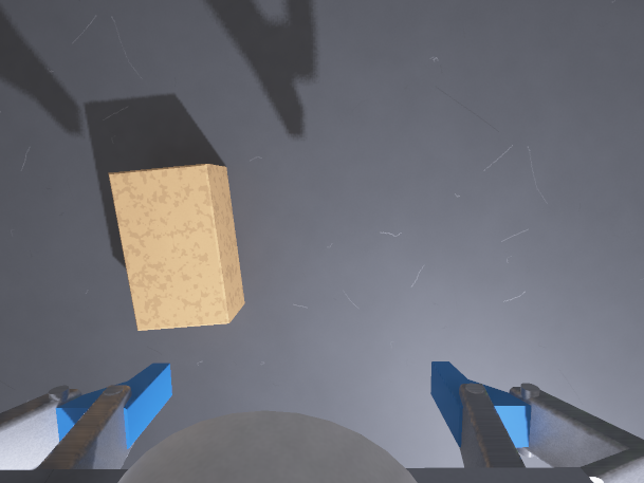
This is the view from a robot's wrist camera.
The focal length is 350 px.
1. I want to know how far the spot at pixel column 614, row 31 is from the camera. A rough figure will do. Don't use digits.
Seventeen centimetres.
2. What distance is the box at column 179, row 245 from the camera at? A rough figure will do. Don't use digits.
Seventeen centimetres.
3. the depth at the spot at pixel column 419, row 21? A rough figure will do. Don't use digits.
Eighteen centimetres.
